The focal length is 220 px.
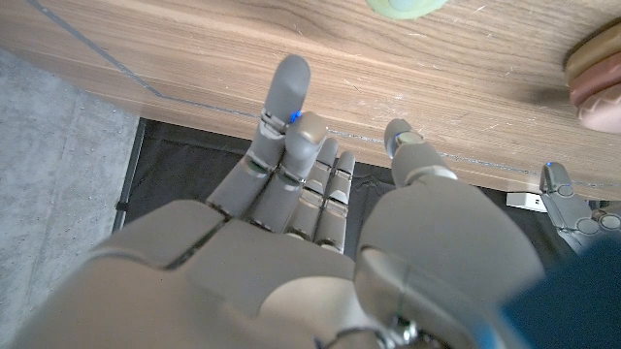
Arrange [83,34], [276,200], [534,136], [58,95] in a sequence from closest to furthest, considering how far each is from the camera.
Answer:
[276,200]
[83,34]
[534,136]
[58,95]

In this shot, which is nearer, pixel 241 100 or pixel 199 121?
pixel 241 100

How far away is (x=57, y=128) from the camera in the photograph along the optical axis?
49.2cm

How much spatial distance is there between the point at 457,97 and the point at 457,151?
23.7cm

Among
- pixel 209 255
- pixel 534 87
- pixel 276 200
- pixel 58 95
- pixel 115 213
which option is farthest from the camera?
pixel 115 213

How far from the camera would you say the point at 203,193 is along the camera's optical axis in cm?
70.5

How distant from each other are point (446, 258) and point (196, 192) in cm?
77.5

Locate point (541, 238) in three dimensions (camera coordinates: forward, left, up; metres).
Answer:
(0.774, -0.814, -0.187)

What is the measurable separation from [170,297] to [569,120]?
0.43 meters

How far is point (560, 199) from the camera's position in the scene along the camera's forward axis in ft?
0.67

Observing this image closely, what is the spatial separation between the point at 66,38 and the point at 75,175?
0.40m

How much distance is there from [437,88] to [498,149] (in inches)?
10.12

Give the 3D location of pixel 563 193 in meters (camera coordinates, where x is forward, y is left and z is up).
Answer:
(0.204, -0.235, -0.010)

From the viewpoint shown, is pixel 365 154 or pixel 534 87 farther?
pixel 365 154

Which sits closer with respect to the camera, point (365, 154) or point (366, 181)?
point (365, 154)

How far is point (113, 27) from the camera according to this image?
256 mm

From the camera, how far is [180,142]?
714mm

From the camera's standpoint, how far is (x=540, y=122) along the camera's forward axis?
290mm

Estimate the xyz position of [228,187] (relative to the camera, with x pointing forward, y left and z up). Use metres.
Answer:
(0.089, 0.035, -0.002)

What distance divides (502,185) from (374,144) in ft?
1.70

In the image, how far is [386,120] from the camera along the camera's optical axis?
1.227ft

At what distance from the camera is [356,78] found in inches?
10.51

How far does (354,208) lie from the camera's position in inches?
28.95
